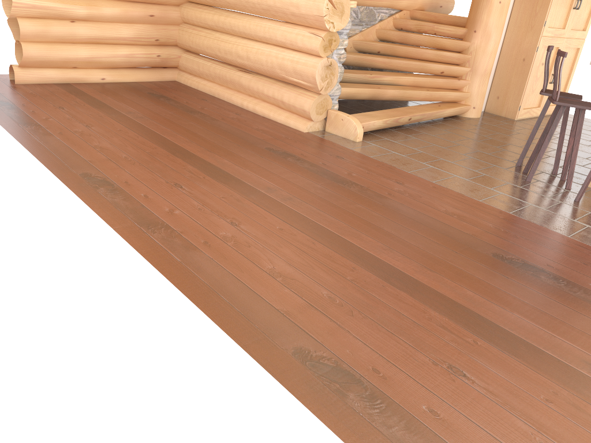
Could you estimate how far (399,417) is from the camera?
7.12 feet

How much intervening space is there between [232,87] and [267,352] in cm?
545

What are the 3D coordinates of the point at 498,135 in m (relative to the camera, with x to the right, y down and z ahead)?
(2.89, -1.23, 7.29)

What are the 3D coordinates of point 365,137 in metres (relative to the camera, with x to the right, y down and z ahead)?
(0.86, -1.03, 6.31)

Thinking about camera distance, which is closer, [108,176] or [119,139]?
[108,176]

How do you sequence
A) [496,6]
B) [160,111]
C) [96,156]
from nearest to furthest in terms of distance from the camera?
[96,156], [160,111], [496,6]

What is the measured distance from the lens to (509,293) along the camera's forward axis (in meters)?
3.23

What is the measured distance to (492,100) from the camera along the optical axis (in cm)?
870

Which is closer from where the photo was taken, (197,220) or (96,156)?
(197,220)

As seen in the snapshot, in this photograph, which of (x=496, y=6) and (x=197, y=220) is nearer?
(x=197, y=220)

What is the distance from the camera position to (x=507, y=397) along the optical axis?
2357mm

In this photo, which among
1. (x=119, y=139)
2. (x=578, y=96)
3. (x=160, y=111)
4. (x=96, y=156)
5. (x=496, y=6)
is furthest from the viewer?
(x=496, y=6)

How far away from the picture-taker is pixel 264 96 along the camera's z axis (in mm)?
6690

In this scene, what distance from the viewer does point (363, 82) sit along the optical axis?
7.36 m

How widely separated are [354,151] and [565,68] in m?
5.69

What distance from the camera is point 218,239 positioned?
3.44 metres

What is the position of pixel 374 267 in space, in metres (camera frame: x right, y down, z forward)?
(0.51, 0.30, 3.34)

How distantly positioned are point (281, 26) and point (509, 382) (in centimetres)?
506

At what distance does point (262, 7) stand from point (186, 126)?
6.00ft

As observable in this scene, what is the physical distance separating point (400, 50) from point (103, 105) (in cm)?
448

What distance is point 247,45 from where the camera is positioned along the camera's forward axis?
22.2ft

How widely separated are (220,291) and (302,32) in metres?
4.07

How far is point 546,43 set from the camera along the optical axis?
8.12m
